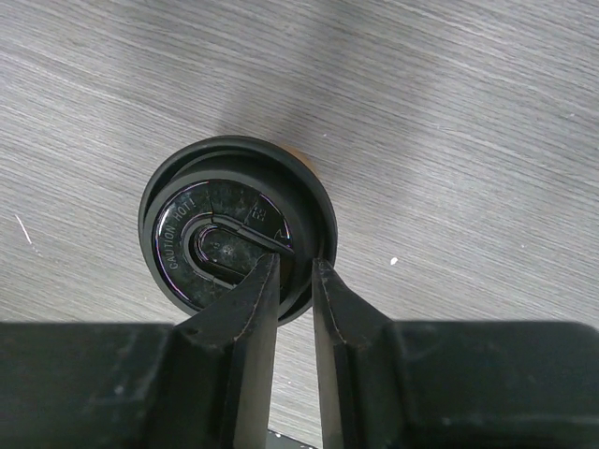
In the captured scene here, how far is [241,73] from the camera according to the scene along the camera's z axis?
222 millimetres

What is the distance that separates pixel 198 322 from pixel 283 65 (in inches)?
7.06

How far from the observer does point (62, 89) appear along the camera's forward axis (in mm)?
239

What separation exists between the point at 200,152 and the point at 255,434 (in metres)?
0.105

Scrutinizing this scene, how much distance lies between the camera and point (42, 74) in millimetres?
238

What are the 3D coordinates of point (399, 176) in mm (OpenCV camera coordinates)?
(62, -30, 230)

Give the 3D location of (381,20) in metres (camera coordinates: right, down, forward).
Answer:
(0.045, -0.114, 0.203)

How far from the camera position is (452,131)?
0.217 m

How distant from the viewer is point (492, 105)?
0.210 meters

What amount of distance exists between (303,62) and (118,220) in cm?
17.2

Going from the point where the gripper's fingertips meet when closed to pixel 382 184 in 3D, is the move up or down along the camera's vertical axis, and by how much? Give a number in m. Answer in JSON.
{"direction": "up", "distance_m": 0.043}

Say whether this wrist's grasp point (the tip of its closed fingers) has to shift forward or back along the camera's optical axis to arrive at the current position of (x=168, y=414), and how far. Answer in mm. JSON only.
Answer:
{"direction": "back", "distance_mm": 112}

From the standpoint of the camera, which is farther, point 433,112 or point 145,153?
point 145,153

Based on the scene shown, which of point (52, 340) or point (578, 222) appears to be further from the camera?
point (578, 222)

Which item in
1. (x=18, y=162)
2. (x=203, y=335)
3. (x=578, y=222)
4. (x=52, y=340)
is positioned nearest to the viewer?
(x=52, y=340)

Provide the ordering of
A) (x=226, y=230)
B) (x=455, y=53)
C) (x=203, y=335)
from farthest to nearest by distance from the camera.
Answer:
(x=455, y=53)
(x=226, y=230)
(x=203, y=335)

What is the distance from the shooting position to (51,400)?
0.030 metres

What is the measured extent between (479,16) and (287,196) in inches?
6.08

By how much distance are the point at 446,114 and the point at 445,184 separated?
4.2cm

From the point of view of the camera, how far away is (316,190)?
0.148 metres

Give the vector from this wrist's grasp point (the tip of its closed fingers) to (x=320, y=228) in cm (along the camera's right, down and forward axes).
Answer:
(1.1, -1.6, 0.2)

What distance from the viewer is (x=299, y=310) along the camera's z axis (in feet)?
0.512

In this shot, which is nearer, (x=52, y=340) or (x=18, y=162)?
(x=52, y=340)

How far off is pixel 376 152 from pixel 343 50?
0.062 metres

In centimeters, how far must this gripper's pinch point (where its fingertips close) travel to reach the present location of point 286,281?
0.6

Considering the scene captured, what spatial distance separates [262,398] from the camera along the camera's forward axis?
0.094 m

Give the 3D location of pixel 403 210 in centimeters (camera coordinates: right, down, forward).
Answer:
(6.7, -0.9, 23.7)
